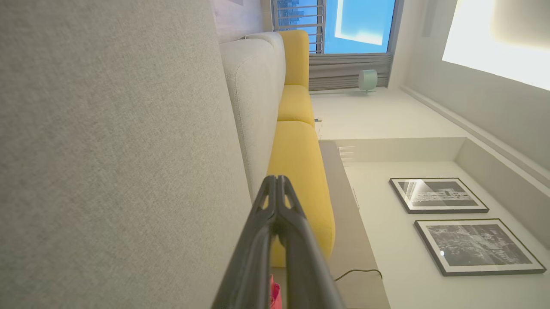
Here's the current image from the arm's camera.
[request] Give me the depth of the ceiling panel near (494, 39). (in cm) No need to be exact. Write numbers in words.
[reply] one hundred sixty-four centimetres
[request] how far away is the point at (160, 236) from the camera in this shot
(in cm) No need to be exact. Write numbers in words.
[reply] nineteen centimetres
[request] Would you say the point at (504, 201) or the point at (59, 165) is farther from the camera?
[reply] the point at (504, 201)
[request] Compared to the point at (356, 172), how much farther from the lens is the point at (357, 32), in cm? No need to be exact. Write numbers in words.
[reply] one hundred three centimetres
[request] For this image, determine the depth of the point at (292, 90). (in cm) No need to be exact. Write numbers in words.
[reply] two hundred seventeen centimetres
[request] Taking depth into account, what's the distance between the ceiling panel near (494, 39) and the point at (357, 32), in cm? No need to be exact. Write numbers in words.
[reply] one hundred fifty-nine centimetres
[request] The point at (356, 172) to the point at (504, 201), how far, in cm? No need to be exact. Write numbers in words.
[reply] one hundred nine centimetres
